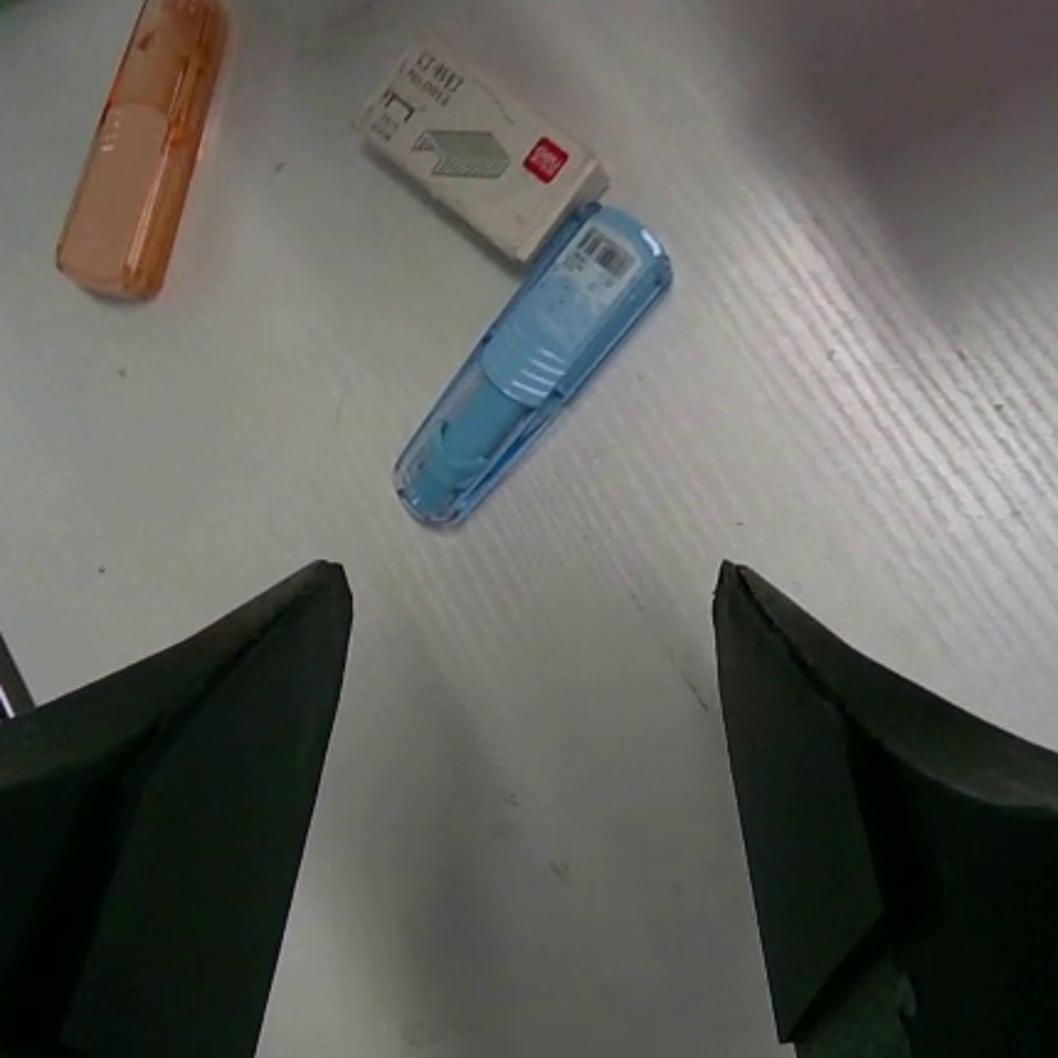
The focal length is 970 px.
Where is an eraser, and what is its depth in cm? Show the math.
Location: (489, 159)
Opposite edges: (442, 202), (520, 101)
Span in pixels = sqrt((520 - 442)**2 + (202 - 101)**2) = 128 px
Actual span ~ 2.9 cm
Distance = focal length * actual span / span in pixels = 970 * 2.9 / 128 = 22.0 cm
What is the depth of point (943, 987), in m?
0.07
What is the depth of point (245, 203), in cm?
25.2
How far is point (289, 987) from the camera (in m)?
0.24
